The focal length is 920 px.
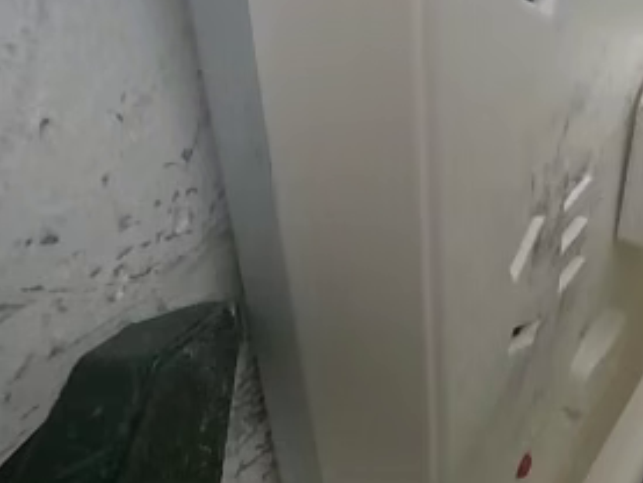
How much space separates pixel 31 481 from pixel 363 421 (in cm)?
4.4

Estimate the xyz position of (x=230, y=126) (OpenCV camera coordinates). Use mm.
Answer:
(-9, -11, 90)

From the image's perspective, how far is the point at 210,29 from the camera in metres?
0.09

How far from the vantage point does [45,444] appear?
2.78 inches

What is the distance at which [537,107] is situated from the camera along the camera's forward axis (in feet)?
0.31

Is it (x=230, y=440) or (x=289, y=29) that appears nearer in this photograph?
(x=289, y=29)

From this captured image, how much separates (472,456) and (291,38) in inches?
2.26

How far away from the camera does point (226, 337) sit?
3.65 inches

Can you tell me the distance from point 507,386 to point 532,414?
15mm

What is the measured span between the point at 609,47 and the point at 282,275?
0.157ft

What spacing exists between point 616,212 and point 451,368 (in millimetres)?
47

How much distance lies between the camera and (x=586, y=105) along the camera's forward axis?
10.5 centimetres

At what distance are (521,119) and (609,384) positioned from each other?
3.13 inches

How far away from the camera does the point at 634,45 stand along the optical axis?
0.371 feet

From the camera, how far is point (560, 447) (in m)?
0.14

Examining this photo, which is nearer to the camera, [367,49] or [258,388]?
[367,49]

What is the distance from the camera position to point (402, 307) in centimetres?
9.0

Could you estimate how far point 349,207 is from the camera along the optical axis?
8.6 cm

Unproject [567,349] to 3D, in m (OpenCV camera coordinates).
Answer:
(0.036, 0.016, 0.131)

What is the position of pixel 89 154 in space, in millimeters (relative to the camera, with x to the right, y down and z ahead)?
(-21, -8, 85)
